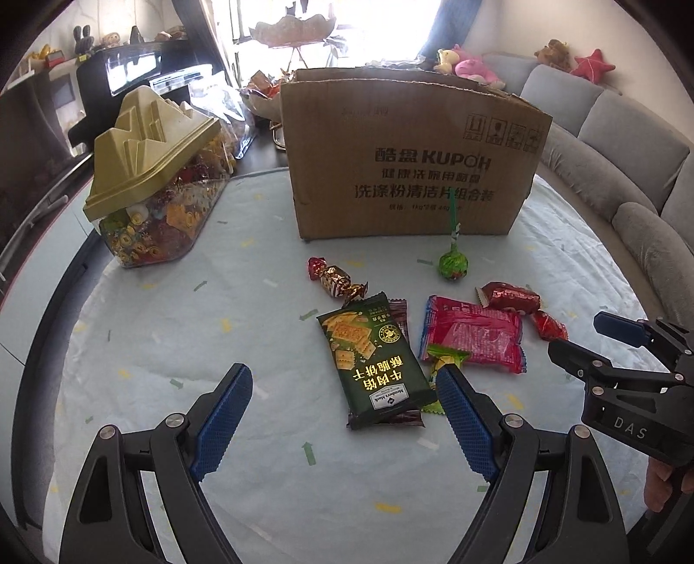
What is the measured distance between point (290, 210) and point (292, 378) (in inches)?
7.69

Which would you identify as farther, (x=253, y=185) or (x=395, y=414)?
(x=253, y=185)

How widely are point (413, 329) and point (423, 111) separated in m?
0.16

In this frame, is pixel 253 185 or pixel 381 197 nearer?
pixel 381 197

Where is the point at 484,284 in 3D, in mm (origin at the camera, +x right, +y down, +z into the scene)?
(126, -9, 216)

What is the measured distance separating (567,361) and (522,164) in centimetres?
17.3

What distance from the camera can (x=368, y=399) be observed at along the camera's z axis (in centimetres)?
13.9

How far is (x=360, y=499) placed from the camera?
4.72 inches

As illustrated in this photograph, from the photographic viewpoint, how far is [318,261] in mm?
220

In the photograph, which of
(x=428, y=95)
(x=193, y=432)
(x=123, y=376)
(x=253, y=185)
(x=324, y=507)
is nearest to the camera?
(x=193, y=432)

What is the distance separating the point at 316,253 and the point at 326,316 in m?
0.08

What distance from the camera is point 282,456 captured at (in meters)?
0.14

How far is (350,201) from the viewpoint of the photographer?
0.719 feet

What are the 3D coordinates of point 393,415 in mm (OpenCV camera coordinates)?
(28, 70, 142)

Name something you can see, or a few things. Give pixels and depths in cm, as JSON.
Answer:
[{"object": "foil-wrapped candy", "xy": [334, 278], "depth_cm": 19.9}, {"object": "gold mountain-shaped lid", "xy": [156, 182], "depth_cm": 18.1}, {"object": "pink pack", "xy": [473, 334], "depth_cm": 16.9}, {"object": "green lollipop", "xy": [453, 265], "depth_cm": 20.6}, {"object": "brown cardboard box", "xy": [412, 156], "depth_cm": 18.4}, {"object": "dark green cracker pack", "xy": [375, 356], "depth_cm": 15.7}]

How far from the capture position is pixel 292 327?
19.5cm

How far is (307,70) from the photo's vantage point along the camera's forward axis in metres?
0.22

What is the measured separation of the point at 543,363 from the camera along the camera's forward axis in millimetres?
164
